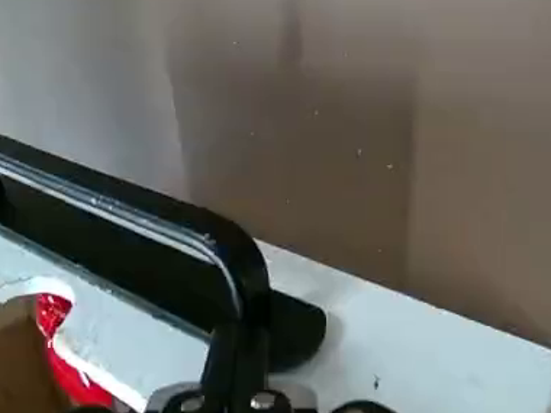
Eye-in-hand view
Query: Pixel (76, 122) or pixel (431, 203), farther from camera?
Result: Pixel (76, 122).
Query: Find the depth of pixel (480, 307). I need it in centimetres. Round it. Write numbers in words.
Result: Thirty-two centimetres.
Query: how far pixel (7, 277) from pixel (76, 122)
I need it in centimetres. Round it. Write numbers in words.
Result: Thirty centimetres.
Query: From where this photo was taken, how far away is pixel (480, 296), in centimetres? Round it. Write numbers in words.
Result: Thirty-two centimetres.
